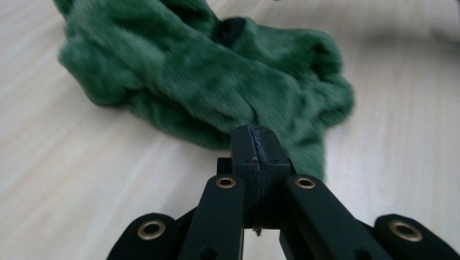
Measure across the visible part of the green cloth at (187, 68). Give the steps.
True size ≈ 19.8 cm
Opposite edges: (66, 35), (348, 113)
Size in the image = √((348 − 66)² + (113 − 35)²) = 293 px
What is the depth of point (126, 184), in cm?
15.4
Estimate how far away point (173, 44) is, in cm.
14.8
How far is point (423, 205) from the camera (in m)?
0.159
